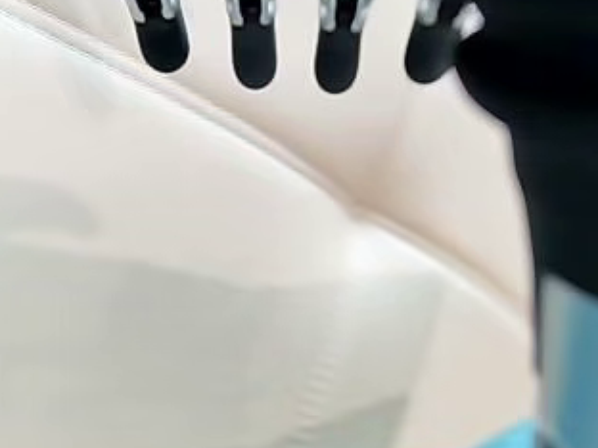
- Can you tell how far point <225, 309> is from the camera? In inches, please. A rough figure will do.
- about 11 in
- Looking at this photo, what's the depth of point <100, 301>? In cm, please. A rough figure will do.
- about 24 cm
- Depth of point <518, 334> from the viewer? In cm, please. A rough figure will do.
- about 41 cm
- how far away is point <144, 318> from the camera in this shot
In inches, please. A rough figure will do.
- about 10 in
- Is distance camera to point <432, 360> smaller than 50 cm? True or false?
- true
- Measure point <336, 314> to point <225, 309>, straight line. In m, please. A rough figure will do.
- about 0.07 m
